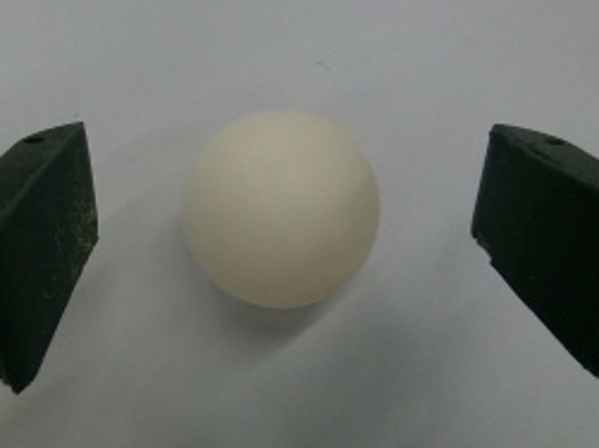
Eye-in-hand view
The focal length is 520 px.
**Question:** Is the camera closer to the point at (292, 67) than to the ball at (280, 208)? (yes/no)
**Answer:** No.

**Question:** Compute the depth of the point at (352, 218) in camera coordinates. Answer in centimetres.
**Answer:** It's 9.8 cm away.

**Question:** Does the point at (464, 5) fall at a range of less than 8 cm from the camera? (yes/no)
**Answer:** No.

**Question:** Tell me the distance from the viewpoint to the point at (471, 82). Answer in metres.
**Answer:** Approximately 0.146 m.

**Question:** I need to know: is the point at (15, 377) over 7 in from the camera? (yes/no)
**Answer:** No.

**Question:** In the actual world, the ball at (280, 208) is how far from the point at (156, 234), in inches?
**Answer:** Around 1.6 in.

